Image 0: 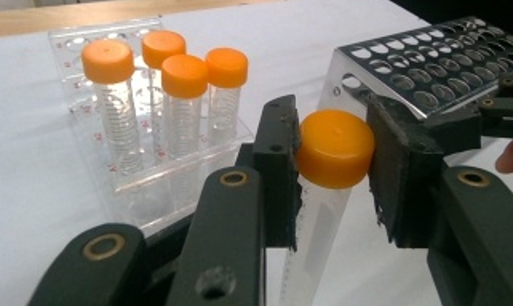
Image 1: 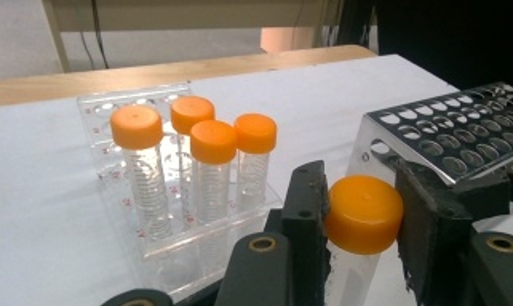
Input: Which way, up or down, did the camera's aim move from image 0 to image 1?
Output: Up
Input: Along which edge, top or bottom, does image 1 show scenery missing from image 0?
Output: Top
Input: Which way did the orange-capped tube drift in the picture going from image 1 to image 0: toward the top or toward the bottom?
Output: Toward the top
